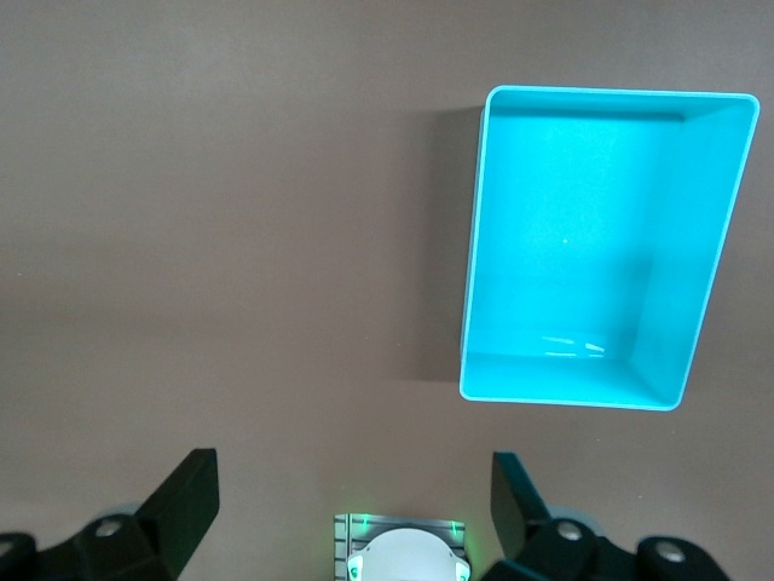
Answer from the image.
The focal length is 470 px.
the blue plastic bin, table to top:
10.5 centimeters
